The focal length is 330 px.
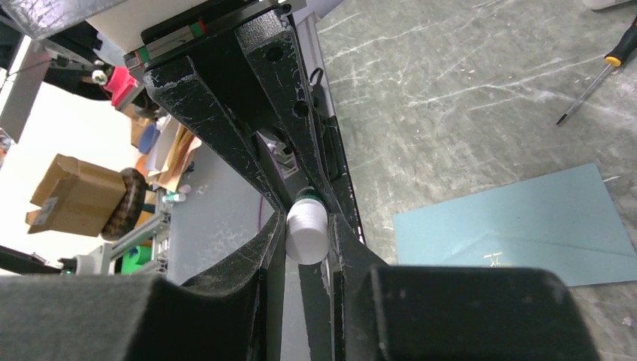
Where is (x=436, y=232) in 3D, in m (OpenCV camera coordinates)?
(0.134, 0.064, 0.391)

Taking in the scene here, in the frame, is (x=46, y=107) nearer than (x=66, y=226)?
No

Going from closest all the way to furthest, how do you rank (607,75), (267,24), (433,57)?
(267,24) → (607,75) → (433,57)

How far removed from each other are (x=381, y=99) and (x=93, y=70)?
4.203 ft

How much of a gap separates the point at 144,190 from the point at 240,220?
101.2 cm

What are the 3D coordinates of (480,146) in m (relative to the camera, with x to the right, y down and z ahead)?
(0.188, -0.039, 0.392)

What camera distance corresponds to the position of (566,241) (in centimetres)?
31.1

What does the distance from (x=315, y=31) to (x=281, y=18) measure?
1.904ft

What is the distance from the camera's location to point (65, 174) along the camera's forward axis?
1231 millimetres

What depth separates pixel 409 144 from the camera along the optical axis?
0.452 m

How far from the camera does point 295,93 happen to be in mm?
151

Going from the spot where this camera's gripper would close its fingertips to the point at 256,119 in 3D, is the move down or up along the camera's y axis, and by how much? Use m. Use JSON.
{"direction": "up", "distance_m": 0.050}

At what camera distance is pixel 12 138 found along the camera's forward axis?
0.710m

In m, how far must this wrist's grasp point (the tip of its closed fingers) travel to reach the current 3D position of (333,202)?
0.043

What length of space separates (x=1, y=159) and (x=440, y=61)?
2808 millimetres

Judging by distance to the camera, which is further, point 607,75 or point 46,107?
point 46,107

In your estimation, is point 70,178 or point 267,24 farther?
point 70,178

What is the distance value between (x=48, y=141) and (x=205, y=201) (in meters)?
2.381

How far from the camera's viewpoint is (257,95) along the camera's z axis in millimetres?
162

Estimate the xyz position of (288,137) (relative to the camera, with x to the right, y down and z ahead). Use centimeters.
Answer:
(-1.8, -2.2, 16.9)

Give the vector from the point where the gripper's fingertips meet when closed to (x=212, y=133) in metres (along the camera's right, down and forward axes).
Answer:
(-0.046, -0.040, 0.002)

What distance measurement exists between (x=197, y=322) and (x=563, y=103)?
1.390 feet

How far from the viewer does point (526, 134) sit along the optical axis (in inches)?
14.31

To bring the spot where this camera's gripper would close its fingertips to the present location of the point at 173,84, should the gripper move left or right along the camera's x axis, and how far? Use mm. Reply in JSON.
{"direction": "left", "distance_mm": 52}

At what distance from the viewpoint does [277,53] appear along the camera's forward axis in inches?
5.22

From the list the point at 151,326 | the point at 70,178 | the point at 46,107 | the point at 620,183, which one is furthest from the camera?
the point at 46,107

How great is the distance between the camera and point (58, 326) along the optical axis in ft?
0.099
